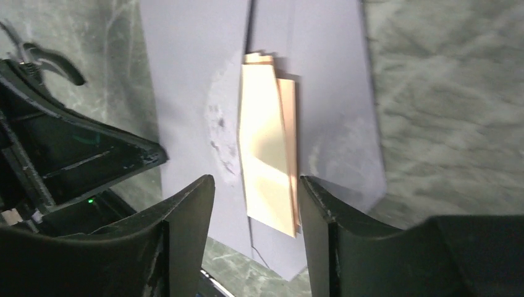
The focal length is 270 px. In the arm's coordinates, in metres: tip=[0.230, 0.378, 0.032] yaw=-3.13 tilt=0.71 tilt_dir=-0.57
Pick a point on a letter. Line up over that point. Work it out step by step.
Letter: at (266, 154)
Spot straight below the gripper: (273, 167)
Gap right in the picture ≈ -0.006 m
Gap up in the picture ≈ 0.007 m
Picture right, in the arm's axes = (cos(yaw), sin(yaw)) = (cos(-3.13), sin(-3.13)) = (-1.000, -0.012)
Picture up, in the arm's axes = (-sin(yaw), cos(yaw)) = (0.012, -1.000)
Move = gap right × picture right + gap up × picture up = -0.006 × (-1.000, -0.012) + 0.007 × (0.012, -1.000) = (0.006, -0.007) m
Goal = tip + move = (0.230, 0.378) + (0.006, -0.007) = (0.236, 0.371) m
Distance to move = √(0.006² + (-0.007)²) = 0.009 m
Lined up to begin with (within 0.02 m)? 0.009 < 0.02, so yes
